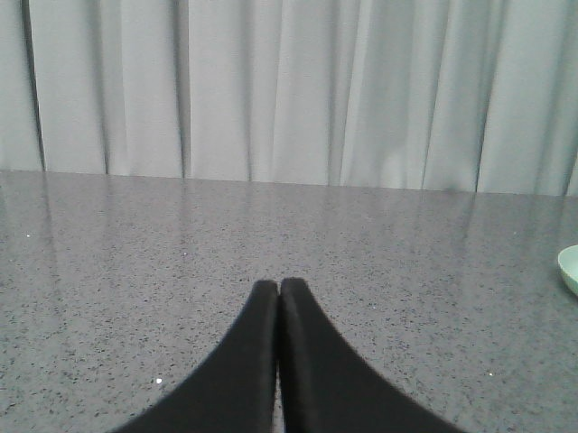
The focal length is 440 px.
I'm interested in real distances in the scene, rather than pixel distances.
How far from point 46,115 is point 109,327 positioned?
0.549 meters

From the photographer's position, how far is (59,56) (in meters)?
0.741

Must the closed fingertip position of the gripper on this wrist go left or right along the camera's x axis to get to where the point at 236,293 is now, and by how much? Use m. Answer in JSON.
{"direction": "left", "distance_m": 0.039}

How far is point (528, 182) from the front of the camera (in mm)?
782

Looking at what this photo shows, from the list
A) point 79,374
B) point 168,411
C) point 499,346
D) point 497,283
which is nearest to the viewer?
point 168,411

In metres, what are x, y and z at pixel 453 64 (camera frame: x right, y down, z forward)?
(0.285, -0.216, 0.726)

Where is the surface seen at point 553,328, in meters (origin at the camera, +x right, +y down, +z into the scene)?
(0.230, 0.110, 0.375)

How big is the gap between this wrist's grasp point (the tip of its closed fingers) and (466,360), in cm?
26.8

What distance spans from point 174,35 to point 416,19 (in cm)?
39.1

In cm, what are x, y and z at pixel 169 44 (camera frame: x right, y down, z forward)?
(-17.7, -25.1, 73.6)

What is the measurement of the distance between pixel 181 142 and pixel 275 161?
17.0cm

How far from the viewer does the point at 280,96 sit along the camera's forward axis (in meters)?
0.745

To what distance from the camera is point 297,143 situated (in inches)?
30.47

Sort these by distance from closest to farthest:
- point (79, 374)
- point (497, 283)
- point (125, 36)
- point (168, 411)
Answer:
point (168, 411) → point (79, 374) → point (497, 283) → point (125, 36)

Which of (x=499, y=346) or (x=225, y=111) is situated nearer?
(x=499, y=346)

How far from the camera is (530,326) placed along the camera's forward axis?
379mm

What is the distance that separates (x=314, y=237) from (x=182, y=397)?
0.489 meters

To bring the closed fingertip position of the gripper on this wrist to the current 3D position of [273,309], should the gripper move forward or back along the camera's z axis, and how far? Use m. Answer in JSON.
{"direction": "back", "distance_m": 0.023}

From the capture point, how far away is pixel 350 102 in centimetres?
74.7

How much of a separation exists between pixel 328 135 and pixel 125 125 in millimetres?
349

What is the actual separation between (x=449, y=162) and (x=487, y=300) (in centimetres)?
40.7

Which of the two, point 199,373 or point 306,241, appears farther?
point 306,241

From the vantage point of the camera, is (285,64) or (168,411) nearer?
(168,411)

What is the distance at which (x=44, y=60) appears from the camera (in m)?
0.742

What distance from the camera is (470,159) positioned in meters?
0.781

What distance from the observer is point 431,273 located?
46.9cm

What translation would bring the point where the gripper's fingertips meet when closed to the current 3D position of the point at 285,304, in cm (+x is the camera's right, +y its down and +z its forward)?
(0.2, -0.6, -2.1)
